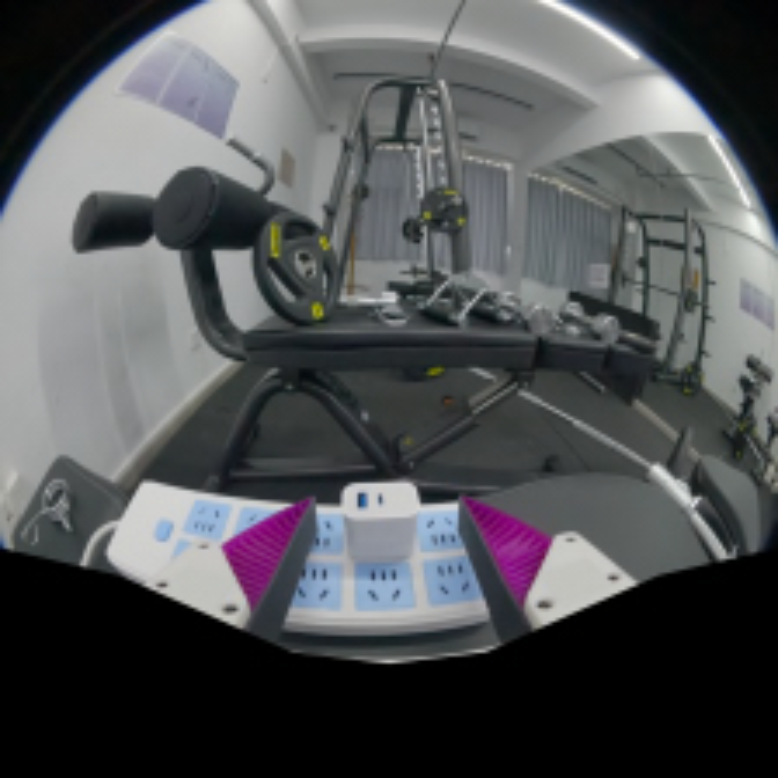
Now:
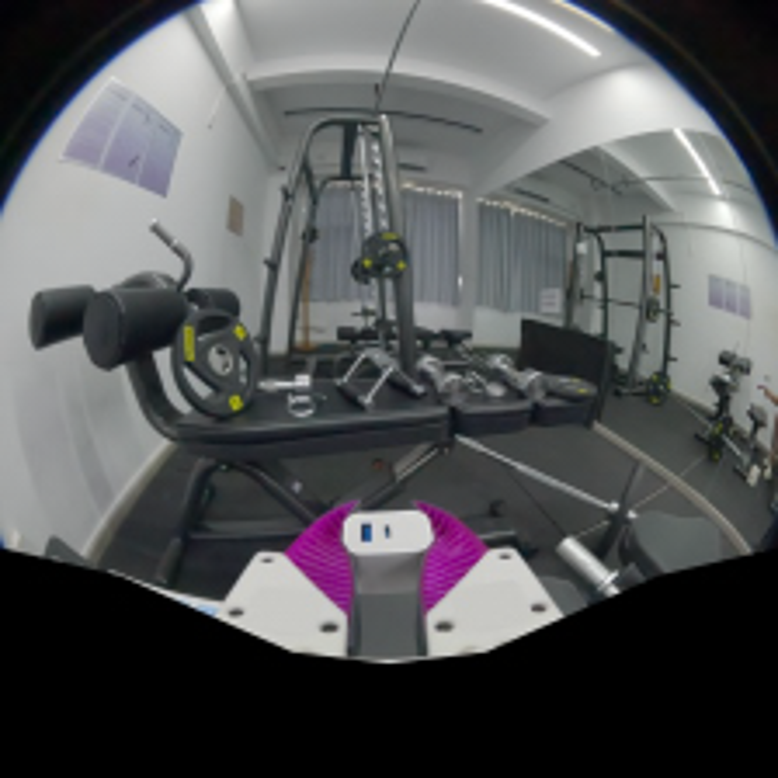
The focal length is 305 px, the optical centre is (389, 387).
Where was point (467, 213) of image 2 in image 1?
[516, 185]
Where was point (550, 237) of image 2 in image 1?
[595, 219]
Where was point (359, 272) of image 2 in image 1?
[412, 229]
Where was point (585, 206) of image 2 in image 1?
[630, 193]
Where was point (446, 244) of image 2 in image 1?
[495, 213]
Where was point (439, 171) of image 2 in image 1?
[489, 142]
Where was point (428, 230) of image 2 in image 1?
[478, 198]
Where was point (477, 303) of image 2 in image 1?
[523, 275]
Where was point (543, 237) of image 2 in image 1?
[589, 217]
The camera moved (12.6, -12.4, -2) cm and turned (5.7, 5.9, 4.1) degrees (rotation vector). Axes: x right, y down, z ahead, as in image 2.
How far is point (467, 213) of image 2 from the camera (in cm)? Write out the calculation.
In image 1: (516, 185)
Lens distortion: too large to triangulate
Estimated depth ≈ 391.6 cm
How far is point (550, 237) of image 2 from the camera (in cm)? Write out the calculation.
In image 1: (595, 219)
Lens distortion: too large to triangulate
Estimated depth ≈ 431.7 cm
